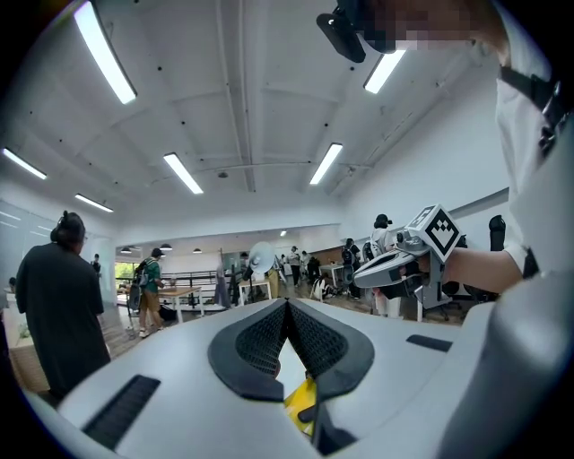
depth of the spot at x=316, y=122
Use centimetres.
207cm
depth of the spot at x=380, y=205
Use centimetres.
285cm
depth of the spot at x=331, y=265
Use centimetres.
483cm
